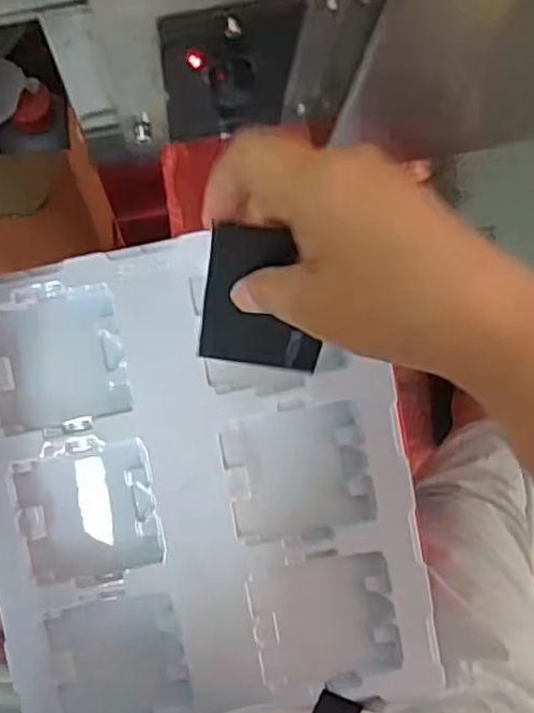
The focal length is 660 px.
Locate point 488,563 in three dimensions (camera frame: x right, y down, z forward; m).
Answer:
(0.181, 0.173, 0.544)

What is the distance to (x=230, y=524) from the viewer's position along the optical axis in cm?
41.6

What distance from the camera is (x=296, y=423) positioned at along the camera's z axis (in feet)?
1.43

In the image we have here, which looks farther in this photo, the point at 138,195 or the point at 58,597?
the point at 138,195

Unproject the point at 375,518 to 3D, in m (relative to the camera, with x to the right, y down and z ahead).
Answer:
(0.069, 0.106, 0.424)

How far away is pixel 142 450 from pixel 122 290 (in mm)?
101

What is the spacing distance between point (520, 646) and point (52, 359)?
38.5 cm

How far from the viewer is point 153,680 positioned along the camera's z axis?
1.309 ft

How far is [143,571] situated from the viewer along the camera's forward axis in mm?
409

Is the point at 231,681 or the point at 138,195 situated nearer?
the point at 231,681

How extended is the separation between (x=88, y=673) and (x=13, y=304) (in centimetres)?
24.7

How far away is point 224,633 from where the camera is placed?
1.328 feet

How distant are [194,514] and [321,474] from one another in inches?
3.44

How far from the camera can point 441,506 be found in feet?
2.11

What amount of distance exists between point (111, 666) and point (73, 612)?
1.74 inches

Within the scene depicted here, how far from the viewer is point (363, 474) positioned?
1.410 ft

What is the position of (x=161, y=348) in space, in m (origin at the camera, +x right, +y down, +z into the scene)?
(-0.069, -0.003, 0.425)

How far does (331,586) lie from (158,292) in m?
0.22

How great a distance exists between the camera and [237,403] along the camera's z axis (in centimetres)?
42.8

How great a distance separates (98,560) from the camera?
408mm
